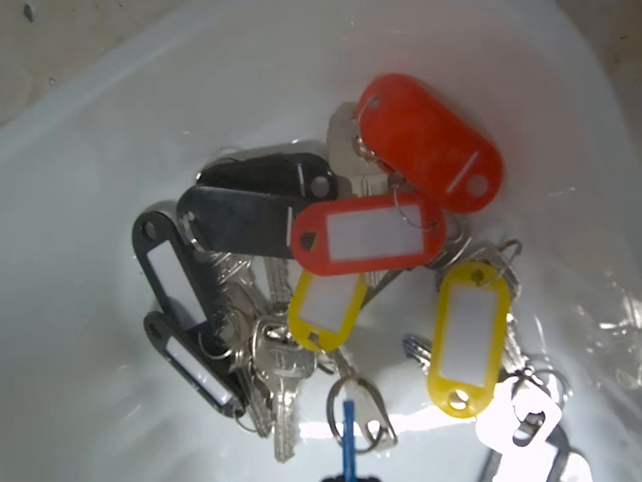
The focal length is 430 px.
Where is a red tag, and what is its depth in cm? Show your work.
Location: (414, 133)
Endpoints: (364, 91), (493, 198)
Size in pixels = √((493 - 364)² + (198 - 91)²) = 168 px
True size ≈ 4.6 cm
Depth = focal length · true size / size in pixels = 430 · 4.6 / 168 = 11.8 cm
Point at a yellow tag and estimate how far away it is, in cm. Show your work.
Location: (473, 301)
Endpoints: (435, 334), (503, 345)
Size in pixels = √((503 - 435)² + (345 - 334)²) = 69 px
True size ≈ 2.0 cm
Depth = focal length · true size / size in pixels = 430 · 2.0 / 69 = 12.5 cm
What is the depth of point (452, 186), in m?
0.120
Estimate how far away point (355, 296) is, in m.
0.133
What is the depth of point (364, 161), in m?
0.131
